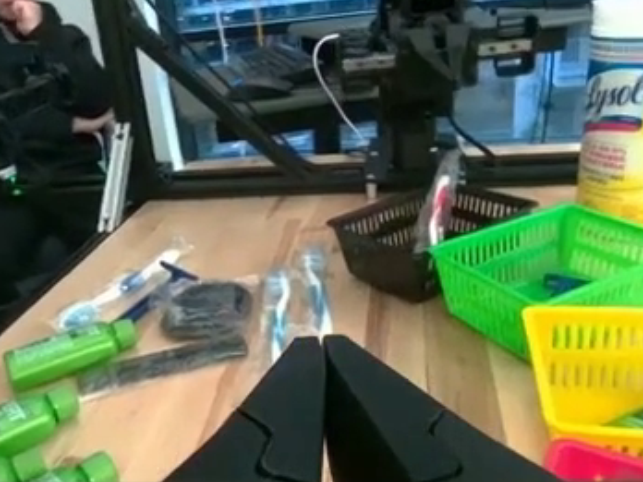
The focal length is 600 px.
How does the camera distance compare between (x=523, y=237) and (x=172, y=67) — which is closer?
(x=523, y=237)

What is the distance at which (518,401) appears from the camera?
1.265ft

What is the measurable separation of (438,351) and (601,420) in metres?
0.114

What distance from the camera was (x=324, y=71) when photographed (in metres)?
1.136

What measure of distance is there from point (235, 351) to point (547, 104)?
9.921 ft

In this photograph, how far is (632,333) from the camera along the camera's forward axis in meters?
0.364

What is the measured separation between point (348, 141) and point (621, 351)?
0.822 metres

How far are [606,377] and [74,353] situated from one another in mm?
361

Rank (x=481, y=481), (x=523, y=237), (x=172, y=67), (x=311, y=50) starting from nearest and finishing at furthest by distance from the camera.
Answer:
(x=481, y=481), (x=523, y=237), (x=172, y=67), (x=311, y=50)

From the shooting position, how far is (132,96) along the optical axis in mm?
771

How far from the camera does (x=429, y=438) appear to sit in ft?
0.220

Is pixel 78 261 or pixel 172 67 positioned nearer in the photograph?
pixel 78 261

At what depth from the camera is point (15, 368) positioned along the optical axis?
0.413 meters

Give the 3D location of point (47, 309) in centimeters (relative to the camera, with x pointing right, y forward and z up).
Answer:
(-26.0, 54.6, -6.5)

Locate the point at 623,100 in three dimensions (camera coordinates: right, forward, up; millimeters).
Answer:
(262, 545, 122)

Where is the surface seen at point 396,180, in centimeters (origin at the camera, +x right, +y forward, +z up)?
(9.1, 75.2, 7.5)

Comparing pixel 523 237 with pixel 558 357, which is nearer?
pixel 558 357

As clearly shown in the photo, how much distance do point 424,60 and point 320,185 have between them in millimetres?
287

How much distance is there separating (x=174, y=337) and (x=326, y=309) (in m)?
0.126

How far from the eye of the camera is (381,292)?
527mm

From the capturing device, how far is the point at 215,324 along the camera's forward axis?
19.04 inches

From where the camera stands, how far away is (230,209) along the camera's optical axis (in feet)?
2.514

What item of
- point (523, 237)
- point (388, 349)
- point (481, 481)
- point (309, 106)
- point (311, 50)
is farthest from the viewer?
point (311, 50)
